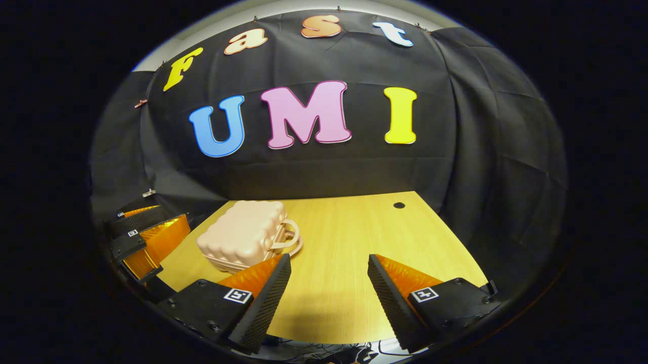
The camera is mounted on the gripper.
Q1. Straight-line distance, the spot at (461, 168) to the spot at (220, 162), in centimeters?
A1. My estimate is 127.6 centimeters.

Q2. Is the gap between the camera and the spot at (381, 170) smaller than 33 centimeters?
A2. no

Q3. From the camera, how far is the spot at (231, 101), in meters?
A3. About 0.538 meters from the camera.

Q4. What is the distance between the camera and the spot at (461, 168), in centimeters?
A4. Roughly 64.1 centimeters.

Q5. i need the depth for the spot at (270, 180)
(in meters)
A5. It's about 0.783 meters away.

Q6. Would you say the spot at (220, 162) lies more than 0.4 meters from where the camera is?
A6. yes

